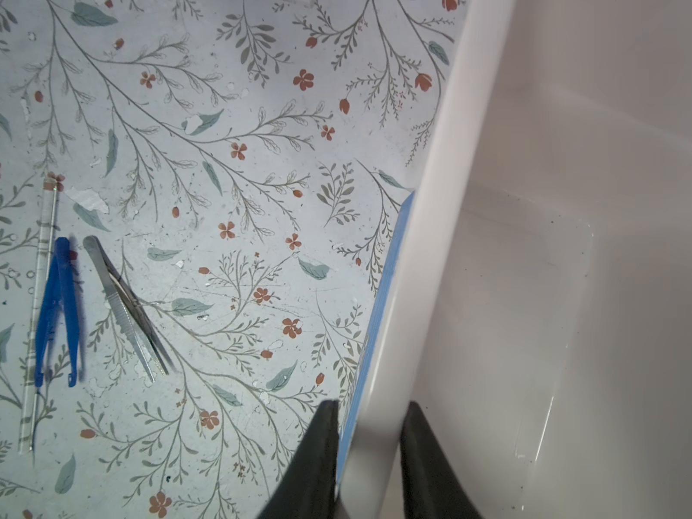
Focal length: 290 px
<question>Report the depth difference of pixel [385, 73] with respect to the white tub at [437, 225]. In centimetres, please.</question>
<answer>Around 17.0cm.</answer>
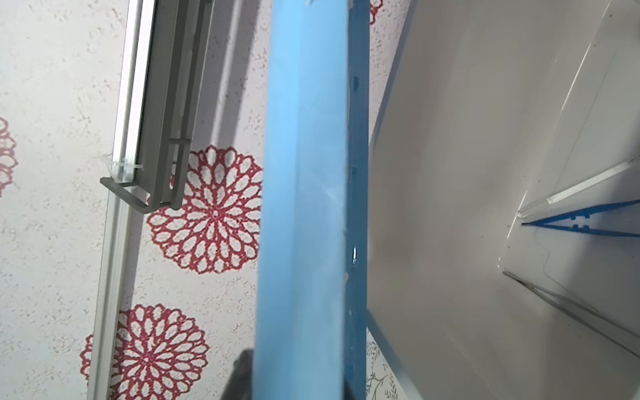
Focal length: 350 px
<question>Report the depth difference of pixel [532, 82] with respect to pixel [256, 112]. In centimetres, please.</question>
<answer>Around -19.6cm.</answer>
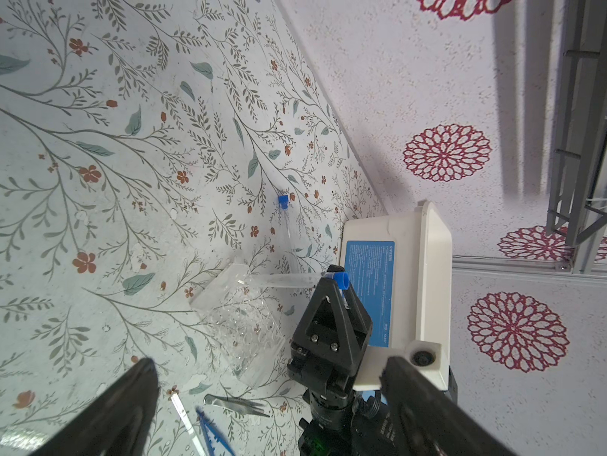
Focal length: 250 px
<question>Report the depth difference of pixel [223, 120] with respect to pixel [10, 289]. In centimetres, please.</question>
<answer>Around 16.0cm.</answer>
